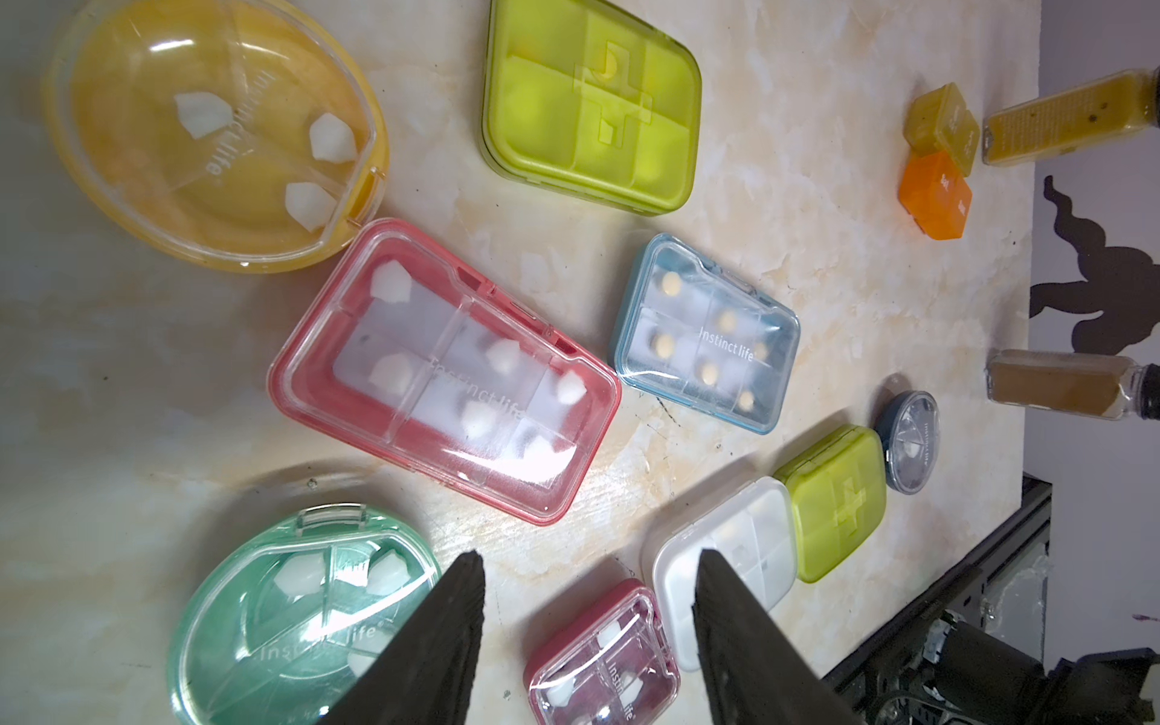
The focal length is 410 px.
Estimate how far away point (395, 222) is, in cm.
13.6
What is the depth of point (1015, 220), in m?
0.43
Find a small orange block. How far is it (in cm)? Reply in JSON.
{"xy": [932, 192], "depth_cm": 29.5}
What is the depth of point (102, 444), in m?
0.12
